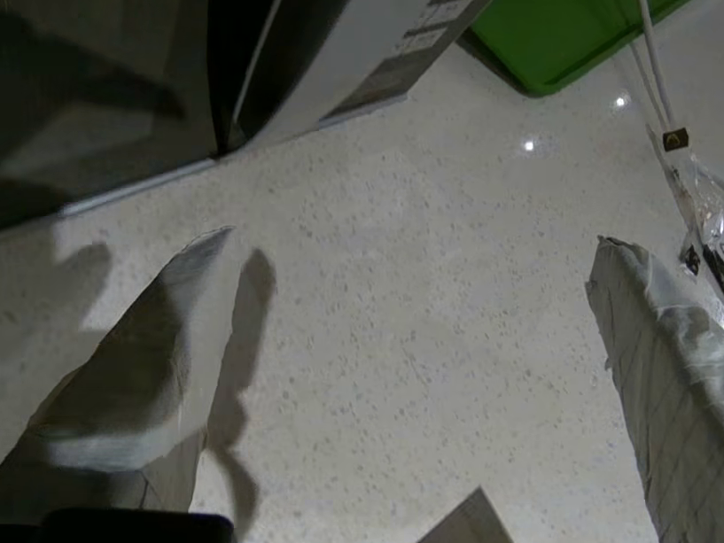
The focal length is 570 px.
- How far does the green tray located at 574,15 lie from the point of view of this shot, in m?
= 0.466
- How much distance separates the camera from pixel 534,519, in m?
= 0.315
- Distance of pixel 384,288 from the lens, in m?
= 0.312
- What depth does the camera see pixel 306,267 at, in m?
= 0.295
